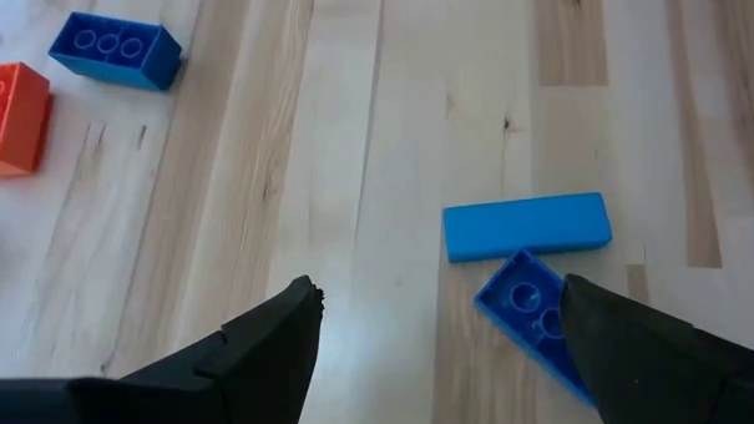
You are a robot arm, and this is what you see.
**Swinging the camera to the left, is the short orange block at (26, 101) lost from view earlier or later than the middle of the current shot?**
later

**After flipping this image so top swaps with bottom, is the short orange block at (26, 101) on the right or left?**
left

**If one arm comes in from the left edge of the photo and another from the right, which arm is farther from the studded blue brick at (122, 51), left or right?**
right

